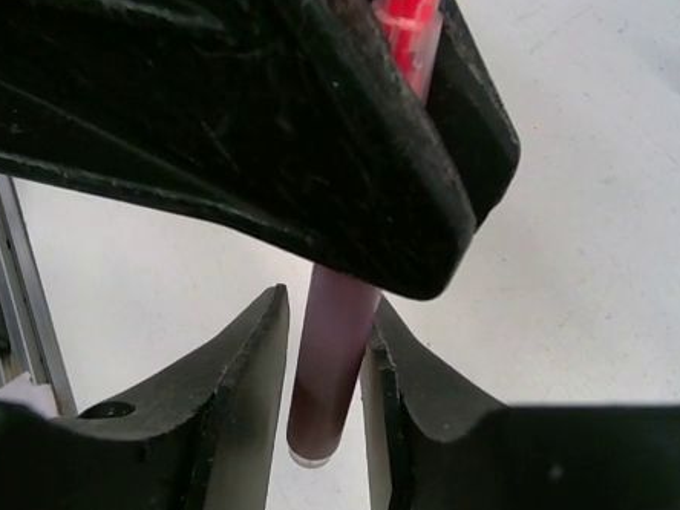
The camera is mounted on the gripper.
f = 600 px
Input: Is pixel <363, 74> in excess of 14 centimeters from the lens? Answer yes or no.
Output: no
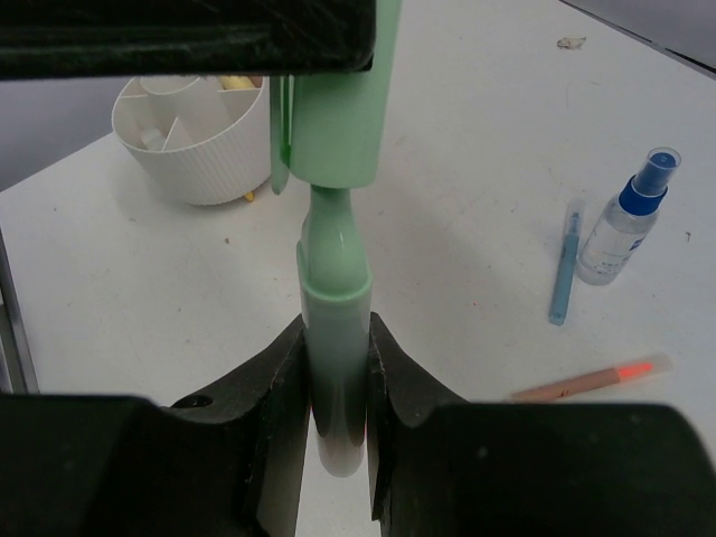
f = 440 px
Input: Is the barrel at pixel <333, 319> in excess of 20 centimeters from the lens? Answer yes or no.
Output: no
